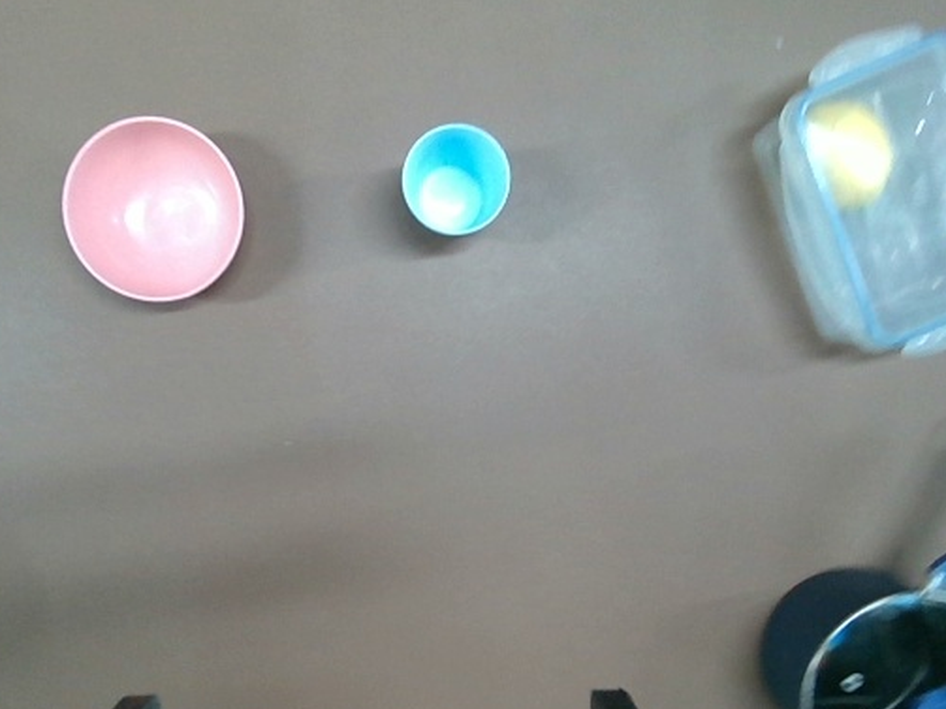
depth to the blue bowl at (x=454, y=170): 58.5 centimetres.
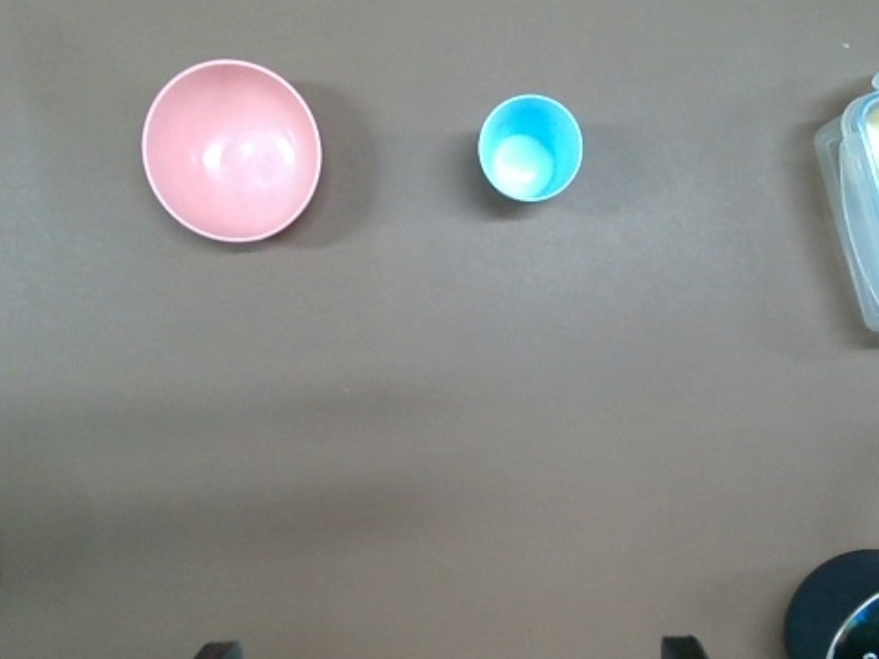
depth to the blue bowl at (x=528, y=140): 58.8 centimetres.
